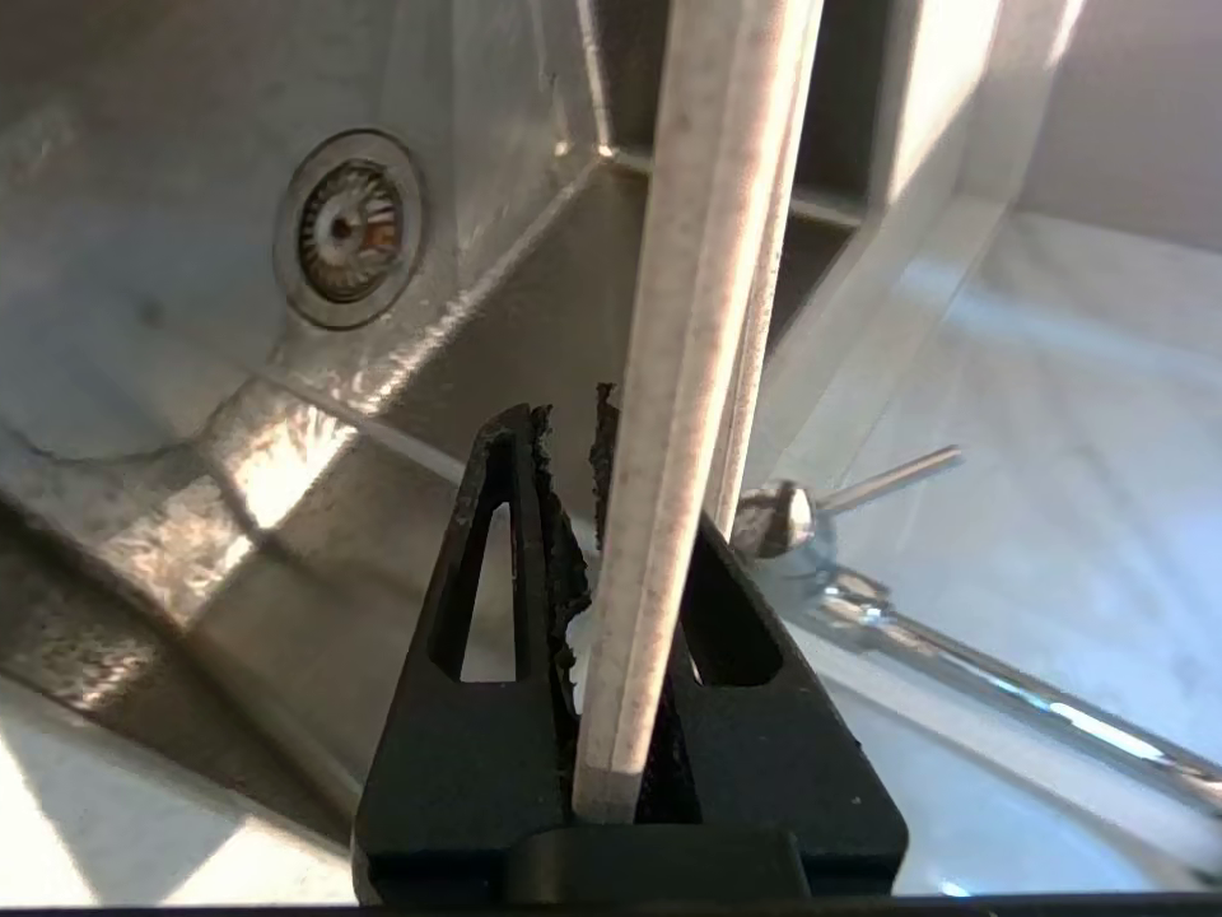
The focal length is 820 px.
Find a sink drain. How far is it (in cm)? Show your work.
Location: (351, 208)
Opposite edges: (336, 327), (362, 132)
Size in pixels = √((362 − 336)² + (327 − 132)²) = 197 px
Physical size ≈ 11.2 cm
Distance from the camera = focal length × physical size / size in pixels = 820 × 11.2 / 197 = 46.6 cm
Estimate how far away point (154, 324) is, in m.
0.402
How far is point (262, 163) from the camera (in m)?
0.412
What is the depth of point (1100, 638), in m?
0.460
